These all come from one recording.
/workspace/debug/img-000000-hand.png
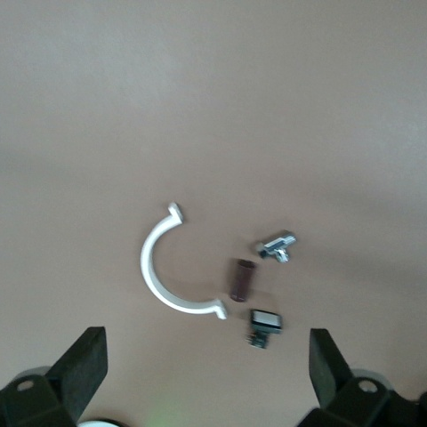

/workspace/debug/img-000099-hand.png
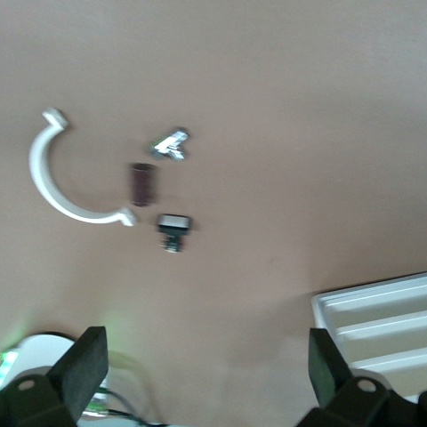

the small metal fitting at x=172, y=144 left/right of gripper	left
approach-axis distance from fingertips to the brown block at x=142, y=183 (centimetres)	36
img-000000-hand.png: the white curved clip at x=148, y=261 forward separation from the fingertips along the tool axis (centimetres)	37
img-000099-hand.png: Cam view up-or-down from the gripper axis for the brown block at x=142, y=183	up
